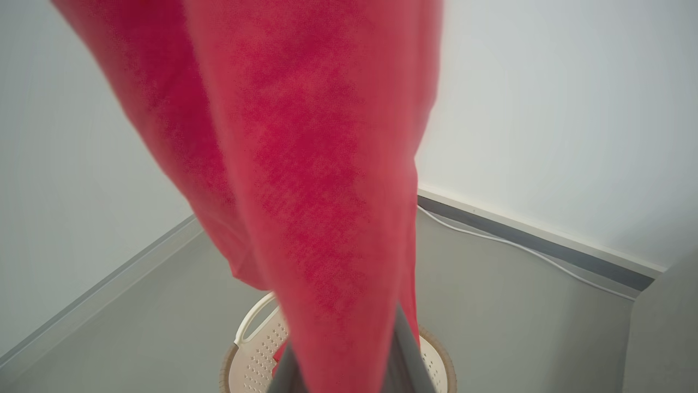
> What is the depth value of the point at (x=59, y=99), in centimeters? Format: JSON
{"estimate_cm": 40.7}
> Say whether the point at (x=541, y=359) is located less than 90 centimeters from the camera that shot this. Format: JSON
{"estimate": true}
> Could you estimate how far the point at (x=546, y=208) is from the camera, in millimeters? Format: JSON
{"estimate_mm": 505}
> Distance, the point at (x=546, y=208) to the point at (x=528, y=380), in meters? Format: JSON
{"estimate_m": 0.308}
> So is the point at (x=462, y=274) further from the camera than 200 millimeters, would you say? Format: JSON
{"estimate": true}
